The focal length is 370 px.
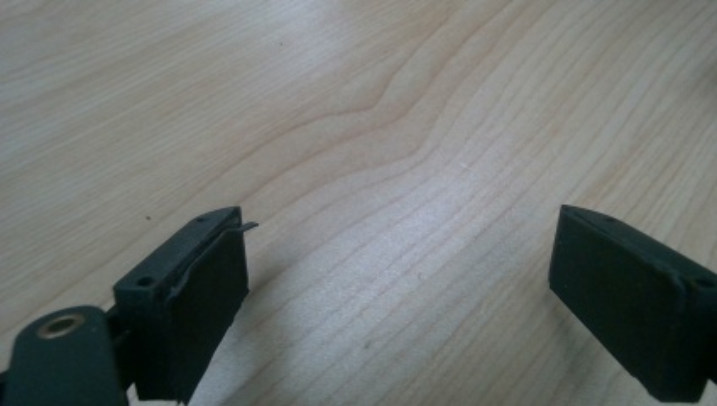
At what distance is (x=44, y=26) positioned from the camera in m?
0.160

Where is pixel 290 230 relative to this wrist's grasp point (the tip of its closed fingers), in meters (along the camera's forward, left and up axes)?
(0.001, 0.031, -0.001)

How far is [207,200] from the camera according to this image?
0.393ft

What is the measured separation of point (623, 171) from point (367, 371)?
104mm

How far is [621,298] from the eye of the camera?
7.0 cm

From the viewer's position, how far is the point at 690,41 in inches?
5.83

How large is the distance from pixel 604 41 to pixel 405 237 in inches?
4.77

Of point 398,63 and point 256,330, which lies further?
point 398,63

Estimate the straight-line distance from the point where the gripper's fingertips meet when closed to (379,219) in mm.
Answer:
4

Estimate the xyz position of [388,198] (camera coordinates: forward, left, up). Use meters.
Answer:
(0.118, -0.009, 0.001)

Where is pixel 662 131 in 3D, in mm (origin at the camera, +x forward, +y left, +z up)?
(128, -107, 25)

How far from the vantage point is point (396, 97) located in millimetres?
137

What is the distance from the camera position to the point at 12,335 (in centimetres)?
10.2

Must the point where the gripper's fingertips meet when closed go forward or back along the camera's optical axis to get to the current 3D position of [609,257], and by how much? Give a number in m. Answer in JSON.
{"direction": "back", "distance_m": 0.042}

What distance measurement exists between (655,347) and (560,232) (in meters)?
0.029

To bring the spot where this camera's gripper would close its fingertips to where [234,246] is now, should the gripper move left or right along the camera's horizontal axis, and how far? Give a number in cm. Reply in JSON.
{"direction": "left", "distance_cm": 3.8}

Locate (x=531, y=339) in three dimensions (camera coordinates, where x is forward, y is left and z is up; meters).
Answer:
(0.099, -0.047, -0.037)

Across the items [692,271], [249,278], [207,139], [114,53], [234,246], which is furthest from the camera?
[114,53]

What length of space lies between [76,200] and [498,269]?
0.448ft

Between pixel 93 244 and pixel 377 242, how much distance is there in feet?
0.291

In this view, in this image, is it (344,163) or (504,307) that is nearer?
(504,307)

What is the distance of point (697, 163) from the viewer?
0.122 m

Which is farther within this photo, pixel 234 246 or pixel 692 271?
pixel 234 246

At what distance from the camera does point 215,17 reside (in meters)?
0.161

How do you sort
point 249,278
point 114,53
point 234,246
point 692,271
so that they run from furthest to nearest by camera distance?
point 114,53
point 249,278
point 234,246
point 692,271

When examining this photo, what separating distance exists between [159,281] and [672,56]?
192 millimetres

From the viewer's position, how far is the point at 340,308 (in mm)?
103
